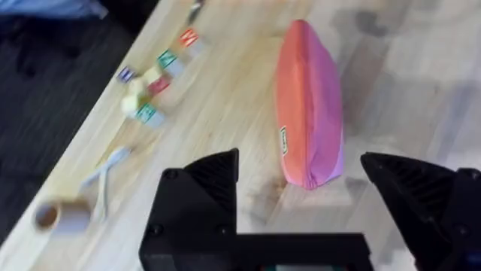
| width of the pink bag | 0.08 meters |
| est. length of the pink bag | 0.22 meters |
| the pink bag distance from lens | 0.32 meters |
